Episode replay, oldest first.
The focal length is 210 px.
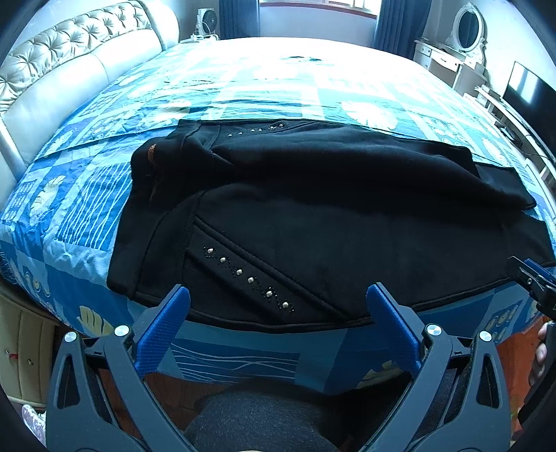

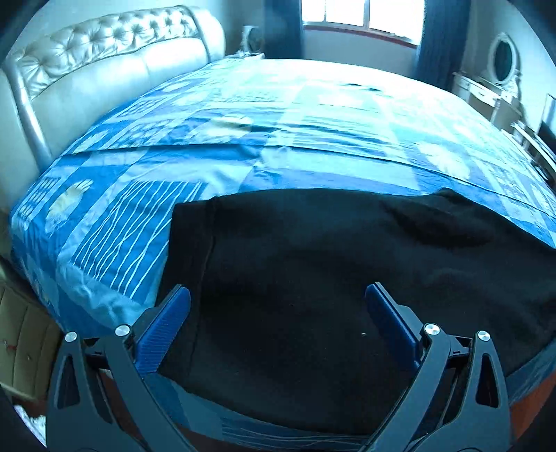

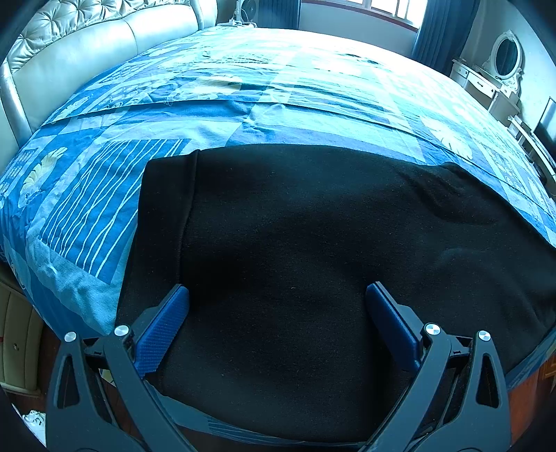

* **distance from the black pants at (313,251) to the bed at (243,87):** 30.1 centimetres
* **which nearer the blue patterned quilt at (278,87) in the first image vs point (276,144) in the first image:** Point (276,144) in the first image
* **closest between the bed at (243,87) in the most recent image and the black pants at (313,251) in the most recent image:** The black pants
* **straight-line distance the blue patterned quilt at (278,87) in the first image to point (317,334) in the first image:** 49.3 centimetres
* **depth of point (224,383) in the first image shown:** 21.6 centimetres
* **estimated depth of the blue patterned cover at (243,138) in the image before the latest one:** 33.0 centimetres
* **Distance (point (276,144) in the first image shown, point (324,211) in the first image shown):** 9.2 centimetres
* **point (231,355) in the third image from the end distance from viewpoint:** 18.8 centimetres
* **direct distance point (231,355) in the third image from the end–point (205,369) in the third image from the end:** 5.9 centimetres
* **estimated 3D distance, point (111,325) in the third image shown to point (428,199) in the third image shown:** 25.3 centimetres
